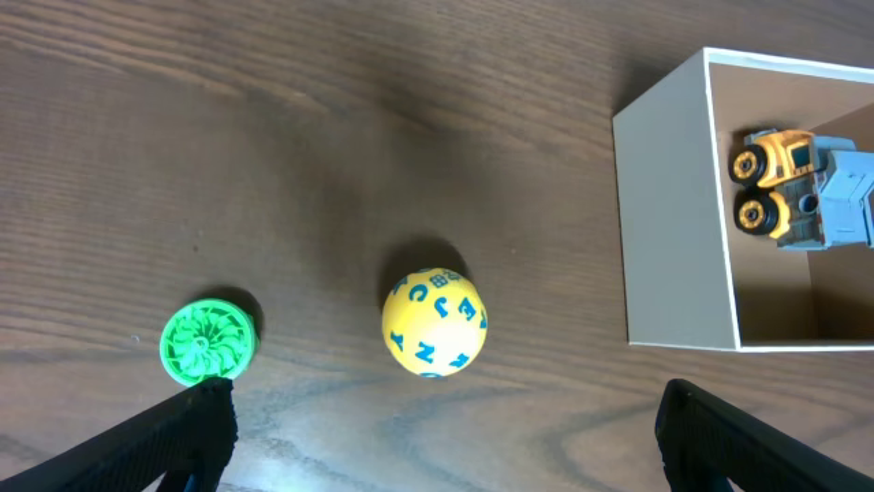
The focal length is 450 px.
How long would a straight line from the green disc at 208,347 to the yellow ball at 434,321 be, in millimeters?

About 131 millimetres.

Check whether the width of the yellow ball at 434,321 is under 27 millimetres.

No.

